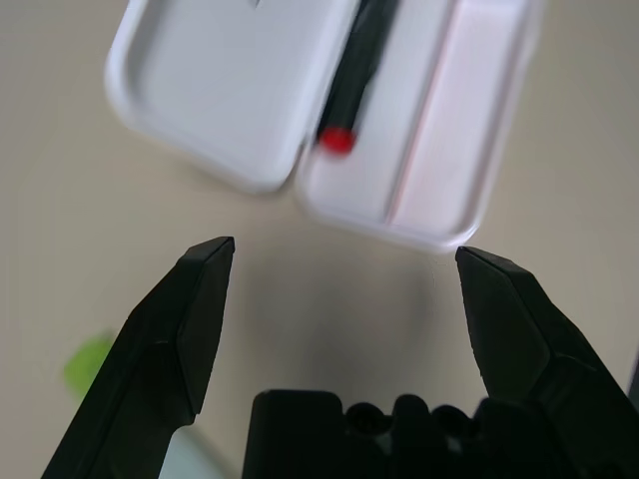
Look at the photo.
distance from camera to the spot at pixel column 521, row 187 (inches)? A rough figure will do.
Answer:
Around 7 in.
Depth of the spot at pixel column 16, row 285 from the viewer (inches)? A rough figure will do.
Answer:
Around 9 in.
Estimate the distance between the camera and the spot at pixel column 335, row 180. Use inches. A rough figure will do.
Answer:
Around 8 in.
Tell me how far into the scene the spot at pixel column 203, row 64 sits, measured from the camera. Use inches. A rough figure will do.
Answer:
Around 6 in.
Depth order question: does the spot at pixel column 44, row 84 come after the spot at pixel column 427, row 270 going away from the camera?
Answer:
Yes.
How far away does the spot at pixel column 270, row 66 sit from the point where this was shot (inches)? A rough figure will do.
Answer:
Around 7 in.
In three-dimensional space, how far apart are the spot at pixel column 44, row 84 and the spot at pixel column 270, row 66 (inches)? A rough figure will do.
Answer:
Around 6 in.
